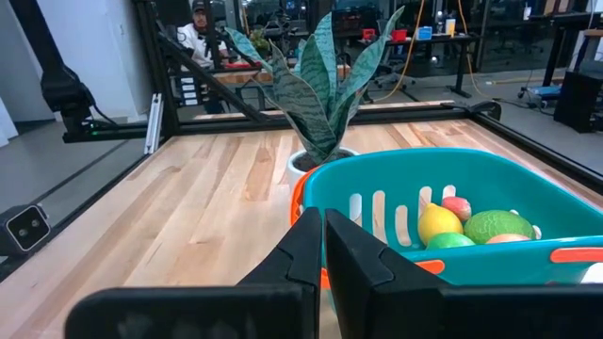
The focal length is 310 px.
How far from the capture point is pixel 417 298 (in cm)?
4.1

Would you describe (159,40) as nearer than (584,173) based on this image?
No

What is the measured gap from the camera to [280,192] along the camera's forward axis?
48.1cm

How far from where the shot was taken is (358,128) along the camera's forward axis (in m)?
0.678

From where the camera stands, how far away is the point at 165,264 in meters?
0.347

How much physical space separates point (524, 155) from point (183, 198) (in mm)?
557

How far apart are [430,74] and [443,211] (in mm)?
3822

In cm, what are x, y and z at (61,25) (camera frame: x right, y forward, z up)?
(-234.5, 297.6, 140.9)

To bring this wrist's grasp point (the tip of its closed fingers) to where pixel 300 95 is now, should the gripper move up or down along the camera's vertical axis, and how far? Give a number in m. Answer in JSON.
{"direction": "up", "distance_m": 0.104}

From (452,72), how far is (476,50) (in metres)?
0.347

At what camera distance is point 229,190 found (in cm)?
49.3

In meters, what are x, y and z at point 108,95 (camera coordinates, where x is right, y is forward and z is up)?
(-2.049, 3.246, 0.789)

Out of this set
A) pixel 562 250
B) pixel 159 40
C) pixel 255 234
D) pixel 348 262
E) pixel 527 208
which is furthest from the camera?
pixel 159 40

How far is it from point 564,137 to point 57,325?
3.050 meters

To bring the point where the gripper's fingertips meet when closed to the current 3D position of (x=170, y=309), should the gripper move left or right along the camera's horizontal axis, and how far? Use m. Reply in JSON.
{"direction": "left", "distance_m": 0.025}

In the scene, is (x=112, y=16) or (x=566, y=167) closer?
(x=566, y=167)

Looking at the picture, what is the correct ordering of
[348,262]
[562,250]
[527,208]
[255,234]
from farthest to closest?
[255,234], [527,208], [562,250], [348,262]

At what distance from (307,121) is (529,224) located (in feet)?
0.789

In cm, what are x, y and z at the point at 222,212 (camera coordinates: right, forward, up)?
(-11.1, 43.8, -6.1)

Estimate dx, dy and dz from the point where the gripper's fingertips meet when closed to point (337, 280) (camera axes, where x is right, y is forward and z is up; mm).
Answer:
(-1, -26, -12)

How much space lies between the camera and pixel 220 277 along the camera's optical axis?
0.326 m

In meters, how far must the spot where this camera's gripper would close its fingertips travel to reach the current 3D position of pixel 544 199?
0.245

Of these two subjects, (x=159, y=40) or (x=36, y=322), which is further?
(x=159, y=40)

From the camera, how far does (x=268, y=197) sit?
0.471m

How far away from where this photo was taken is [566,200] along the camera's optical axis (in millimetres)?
243

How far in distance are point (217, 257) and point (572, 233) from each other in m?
0.335

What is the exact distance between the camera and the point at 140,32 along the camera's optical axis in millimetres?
657
